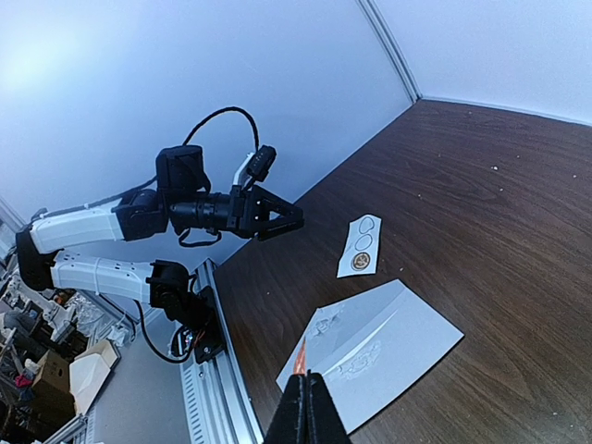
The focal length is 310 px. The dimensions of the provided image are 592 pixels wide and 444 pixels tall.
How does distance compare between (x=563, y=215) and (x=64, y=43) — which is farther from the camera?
(x=64, y=43)

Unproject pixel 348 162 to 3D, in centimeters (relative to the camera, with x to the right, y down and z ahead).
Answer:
(11.4, -13.8, 73.7)

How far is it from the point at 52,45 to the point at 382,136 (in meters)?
0.798

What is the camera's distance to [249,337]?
500 millimetres

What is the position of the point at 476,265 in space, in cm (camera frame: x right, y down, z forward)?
(22.6, 5.8, 35.6)

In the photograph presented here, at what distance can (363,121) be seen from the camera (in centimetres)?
79.9

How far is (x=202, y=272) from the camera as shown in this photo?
0.744m

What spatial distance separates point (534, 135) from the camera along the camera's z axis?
436 mm

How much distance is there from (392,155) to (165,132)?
49.5 centimetres

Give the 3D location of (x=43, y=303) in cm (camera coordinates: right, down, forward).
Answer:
(-110.9, 36.0, 100.3)

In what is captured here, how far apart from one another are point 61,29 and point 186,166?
473 mm

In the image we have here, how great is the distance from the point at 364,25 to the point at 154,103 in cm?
56.3

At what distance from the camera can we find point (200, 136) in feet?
2.144

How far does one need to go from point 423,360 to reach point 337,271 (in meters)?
0.217

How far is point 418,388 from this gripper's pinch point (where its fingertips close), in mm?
270

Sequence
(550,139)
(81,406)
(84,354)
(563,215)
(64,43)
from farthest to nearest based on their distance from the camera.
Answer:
(84,354)
(81,406)
(64,43)
(550,139)
(563,215)

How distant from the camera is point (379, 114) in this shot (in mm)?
811

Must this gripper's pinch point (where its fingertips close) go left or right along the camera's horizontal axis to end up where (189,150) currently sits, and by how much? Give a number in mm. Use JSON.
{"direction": "left", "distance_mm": 161}

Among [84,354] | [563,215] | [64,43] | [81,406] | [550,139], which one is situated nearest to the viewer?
[563,215]

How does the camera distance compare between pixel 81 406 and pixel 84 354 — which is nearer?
pixel 81 406

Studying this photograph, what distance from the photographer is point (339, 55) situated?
0.713 meters

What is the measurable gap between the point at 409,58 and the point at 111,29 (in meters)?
0.730

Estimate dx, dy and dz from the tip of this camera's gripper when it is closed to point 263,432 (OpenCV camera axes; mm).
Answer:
(-51, 226, 257)

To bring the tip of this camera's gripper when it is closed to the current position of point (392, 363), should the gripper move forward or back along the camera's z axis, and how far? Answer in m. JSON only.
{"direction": "forward", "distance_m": 0.240}

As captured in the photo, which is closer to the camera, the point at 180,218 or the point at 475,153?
the point at 180,218

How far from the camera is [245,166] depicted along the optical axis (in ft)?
1.526

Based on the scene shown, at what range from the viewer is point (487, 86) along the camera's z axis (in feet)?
1.847
